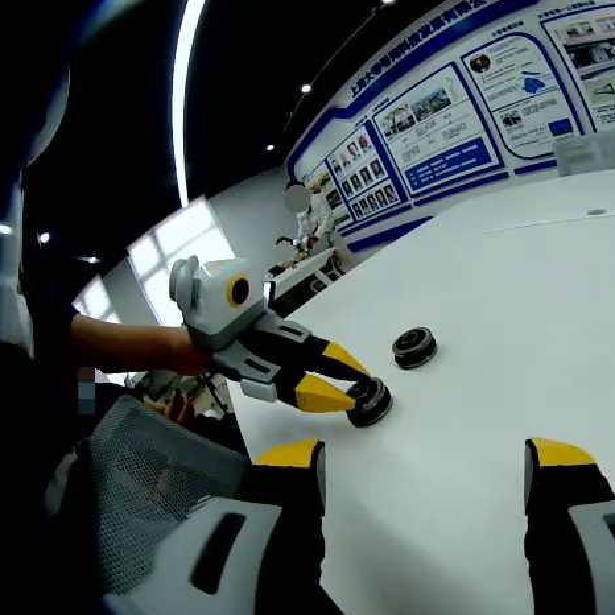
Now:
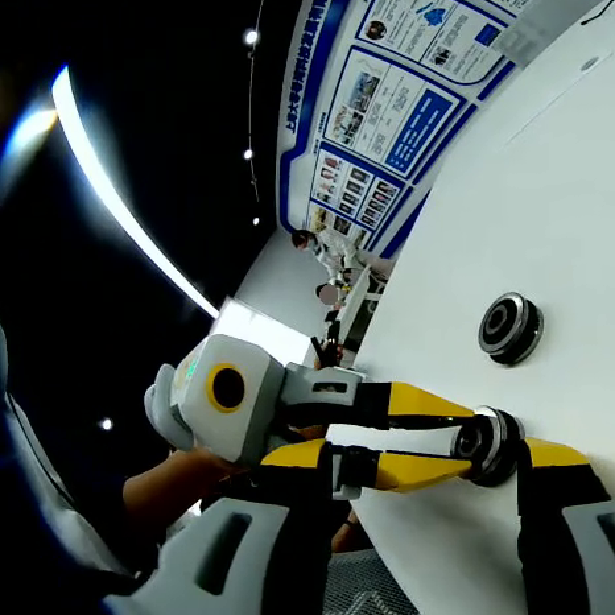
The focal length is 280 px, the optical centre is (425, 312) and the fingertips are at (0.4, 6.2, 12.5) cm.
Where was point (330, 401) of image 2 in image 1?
[287, 337]
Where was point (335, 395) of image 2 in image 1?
[292, 335]
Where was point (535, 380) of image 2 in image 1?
[412, 381]
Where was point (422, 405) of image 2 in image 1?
[343, 358]
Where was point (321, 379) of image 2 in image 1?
[285, 324]
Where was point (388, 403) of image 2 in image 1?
[324, 349]
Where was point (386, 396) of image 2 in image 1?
[323, 346]
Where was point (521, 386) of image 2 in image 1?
[403, 381]
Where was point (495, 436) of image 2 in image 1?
[376, 394]
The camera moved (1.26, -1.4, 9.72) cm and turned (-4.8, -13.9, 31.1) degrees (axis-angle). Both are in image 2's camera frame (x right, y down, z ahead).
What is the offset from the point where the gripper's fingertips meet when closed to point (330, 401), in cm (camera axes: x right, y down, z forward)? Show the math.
Same point in image 1: (287, 337)
Lens distortion: too large to triangulate
Depth by eye ≈ 15.3 cm
Right of the camera ≈ -5.6 cm
Down from the camera ≈ 5.3 cm
From the fingertips = (right, down, depth) − fingertips = (-5.6, 5.3, 15.3) − (0.4, 6.2, 12.5) = (-6.0, -0.9, 2.8) cm
Between the fingers? no
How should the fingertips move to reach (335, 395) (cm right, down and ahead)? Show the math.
Same point in image 1: (292, 335)
Lens distortion: too large to triangulate
Depth by eye ≈ 15.7 cm
Right of the camera ≈ -5.4 cm
Down from the camera ≈ 5.0 cm
From the fingertips = (right, down, depth) − fingertips = (-5.4, 5.0, 15.7) − (0.4, 6.2, 12.5) = (-5.8, -1.2, 3.2) cm
Between the fingers? no
